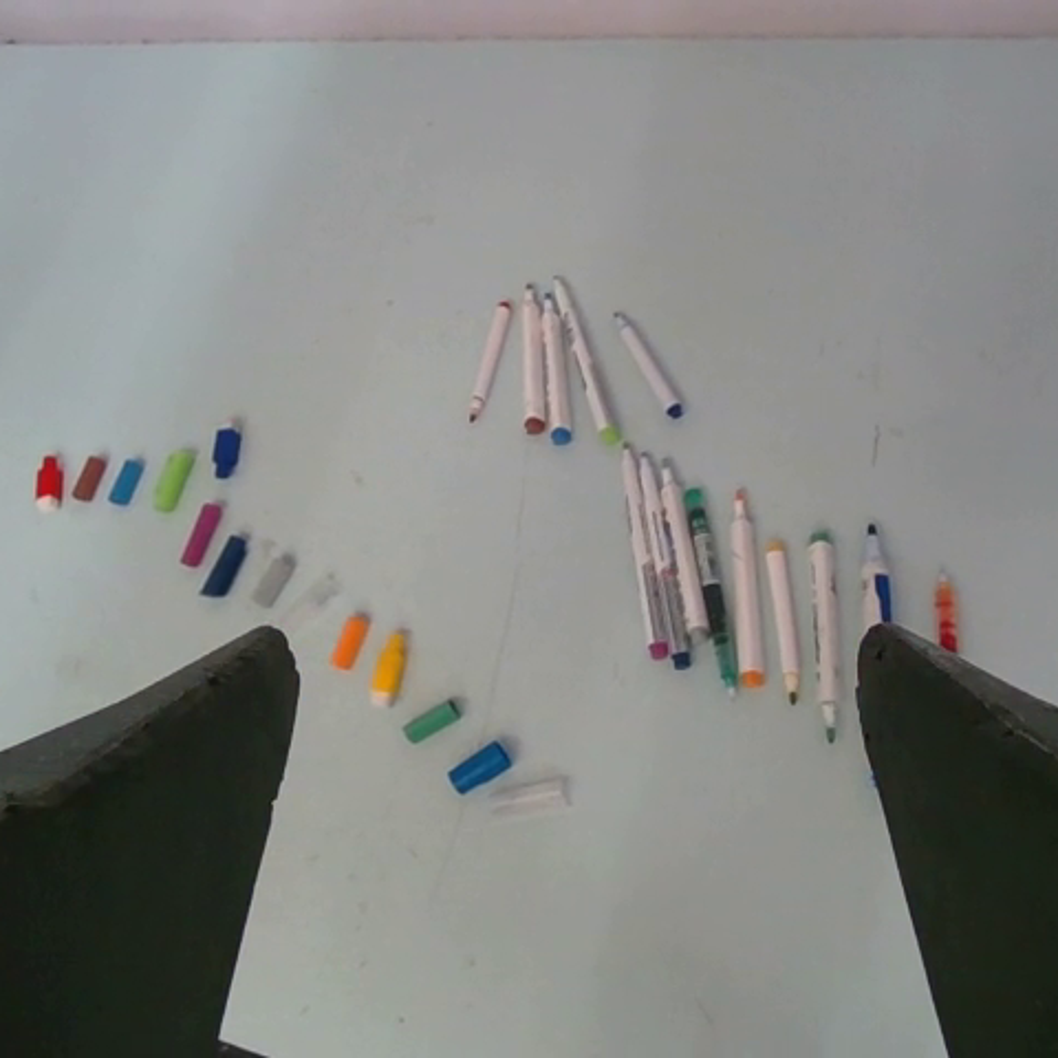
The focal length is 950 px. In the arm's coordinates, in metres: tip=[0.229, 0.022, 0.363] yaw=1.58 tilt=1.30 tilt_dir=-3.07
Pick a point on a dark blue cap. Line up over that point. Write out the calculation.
Dark blue cap: pixel (490, 761)
Where the gripper would land: (751, 848)
Error right in the image ≈ -0.134 m
Error up in the image ≈ 0.046 m
Image right, in the arm's axes = (cos(yaw), sin(yaw)) = (cos(1.58), sin(1.58)) = (-0.009, 1.000)
Image up, in the arm's axes = (-sin(yaw), cos(yaw)) = (-1.000, -0.009)
Move = error right × image right + error up × image up = -0.134 × (-0.009, 1.000) + 0.046 × (-1.000, -0.009) = (-0.045, -0.134) m
Target = tip + move = (0.229, 0.022) + (-0.045, -0.134) = (0.184, -0.112) m
Length of the move = √((-0.045)² + (-0.134)²) = 0.141 m
Lined up to begin with (within 0.02 m)? 0.141 ≥ 0.02, so no
